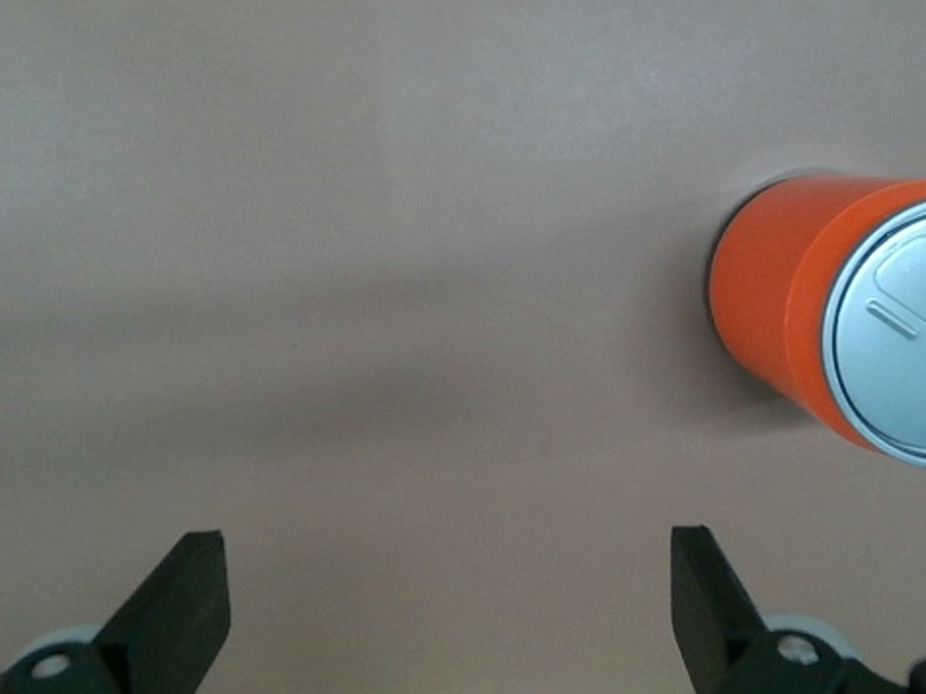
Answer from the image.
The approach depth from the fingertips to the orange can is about 273mm.
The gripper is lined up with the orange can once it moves 259mm right and 1mm up.
